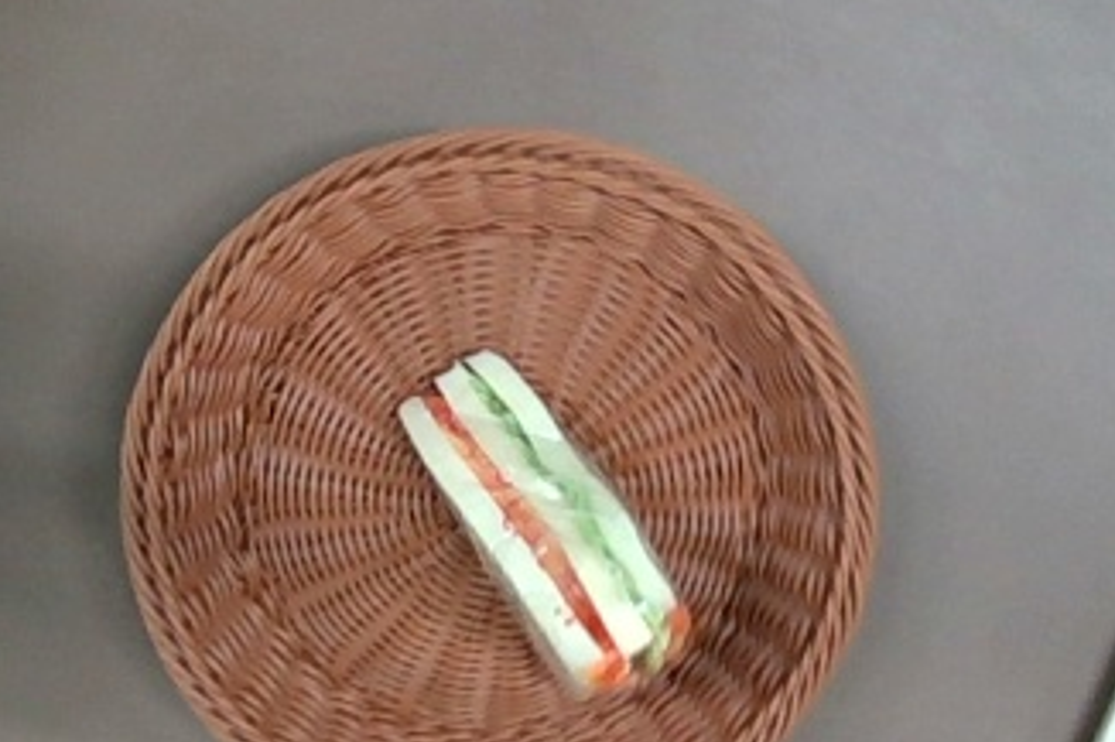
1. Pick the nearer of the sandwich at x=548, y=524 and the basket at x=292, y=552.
the sandwich
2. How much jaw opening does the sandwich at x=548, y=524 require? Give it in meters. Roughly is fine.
0.05 m
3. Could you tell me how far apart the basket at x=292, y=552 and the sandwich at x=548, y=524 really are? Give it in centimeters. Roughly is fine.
14 cm
